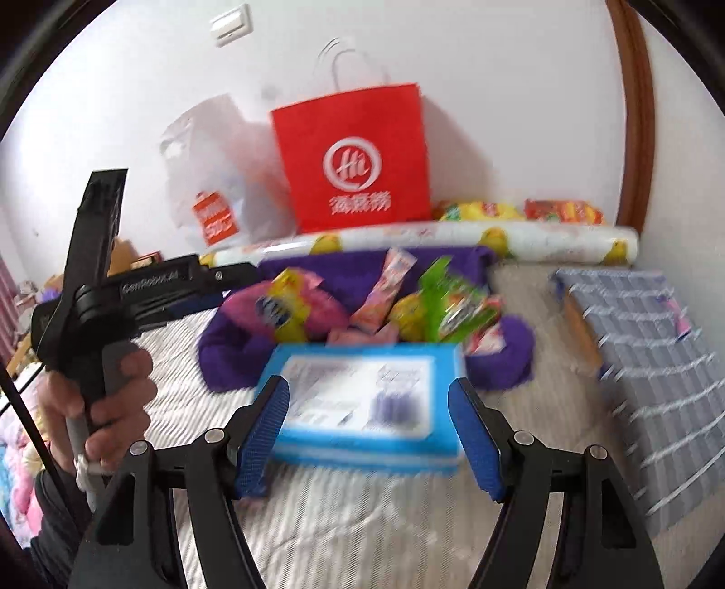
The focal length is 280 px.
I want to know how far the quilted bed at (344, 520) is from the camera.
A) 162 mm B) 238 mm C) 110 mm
A

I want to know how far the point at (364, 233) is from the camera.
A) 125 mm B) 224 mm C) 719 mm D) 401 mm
D

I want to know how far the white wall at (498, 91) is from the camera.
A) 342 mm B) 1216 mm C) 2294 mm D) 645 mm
A

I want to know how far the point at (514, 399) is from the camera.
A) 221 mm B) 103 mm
A

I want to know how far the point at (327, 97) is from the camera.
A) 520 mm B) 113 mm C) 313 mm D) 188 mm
C

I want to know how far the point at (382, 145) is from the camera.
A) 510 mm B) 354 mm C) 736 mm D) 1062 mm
B

